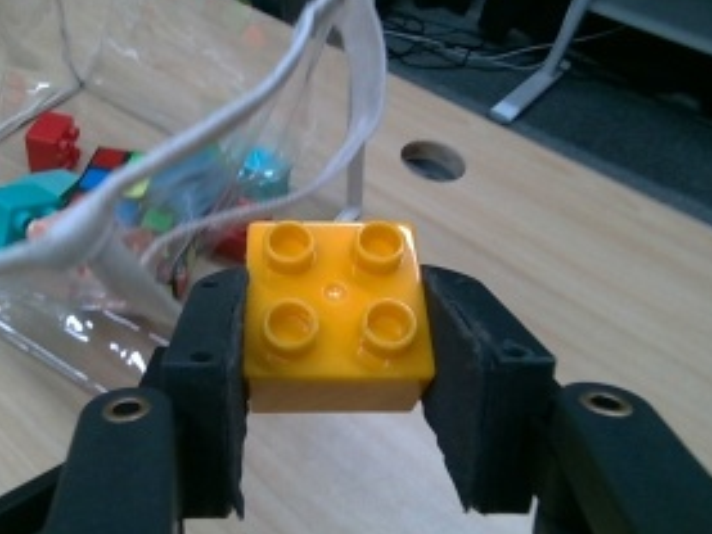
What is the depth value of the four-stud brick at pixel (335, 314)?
0.085 m
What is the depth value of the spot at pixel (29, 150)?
0.320 m
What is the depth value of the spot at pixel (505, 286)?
0.359 m
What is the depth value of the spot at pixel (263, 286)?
0.087 m
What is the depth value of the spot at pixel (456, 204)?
0.404 m
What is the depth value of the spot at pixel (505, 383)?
0.069 m
